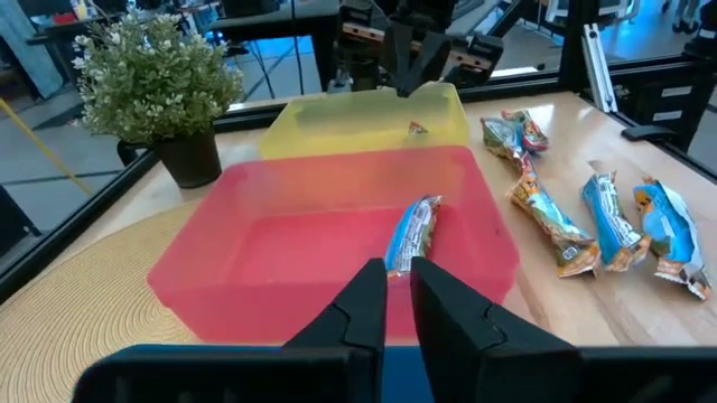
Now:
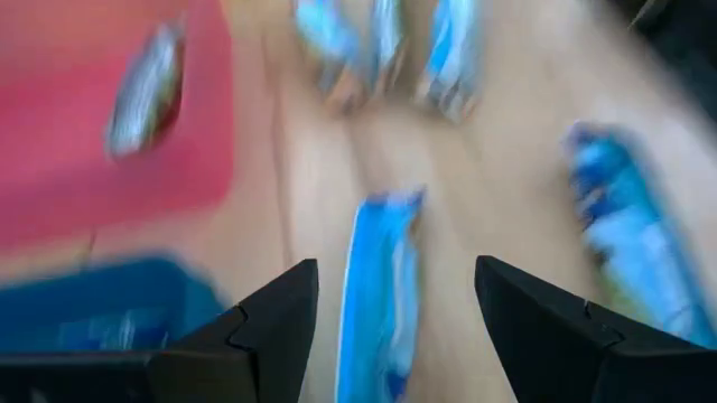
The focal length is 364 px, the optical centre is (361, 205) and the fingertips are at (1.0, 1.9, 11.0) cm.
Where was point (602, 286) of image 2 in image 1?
out of view
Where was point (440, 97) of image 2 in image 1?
[687, 278]
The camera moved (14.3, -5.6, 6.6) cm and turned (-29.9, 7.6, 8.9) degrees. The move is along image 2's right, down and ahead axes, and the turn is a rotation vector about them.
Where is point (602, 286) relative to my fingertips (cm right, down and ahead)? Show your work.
In image 1: out of view, so can't triangulate
Depth by eye ≈ 16.0 cm
Right of the camera = (x - centre x) · depth / focal length = (602 - 361) · 16.0 / 364 = 10.6 cm
Down from the camera = (y - centre y) · depth / focal length = (286 - 205) · 16.0 / 364 = 3.6 cm
From the fingertips = (right, down, depth) - fingertips = (10.6, 3.6, 16.0) - (1.0, 1.9, 11.0) = (9.6, 1.7, 5.0) cm
Is that point where the fingertips would close? no
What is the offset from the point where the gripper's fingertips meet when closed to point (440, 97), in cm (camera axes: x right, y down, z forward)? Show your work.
In image 1: (687, 278)
Lens distortion: small
Corrected for the turn = (687, 278) rotated by (29.9, -7.6, -8.9) degrees = (619, 38)
Disparity in x = 619 - 440 = 179 px
Pixels from centre = 619 - 361 = 258 px
Depth = (focal length · move right - pixels from centre · move ahead) / disparity = (364 · 14.3 - 258 · 6.6) / 179 = (5205.2 - 1702.8) / 179 = 3502.4 / 179 = 19.6 cm
Right of the camera = (x - centre x) · depth / focal length = (440 - 361) · 19.6 / 364 = 4.3 cm
Down from the camera = (y - centre y) · depth / focal length = (97 - 205) · 19.6 / 364 = -5.8 cm
From the fingertips = (right, down, depth) - fingertips = (4.3, -5.8, 19.6) - (1.0, 1.9, 11.0) = (3.3, -7.7, 8.6) cm
Is that point where the fingertips would close? no
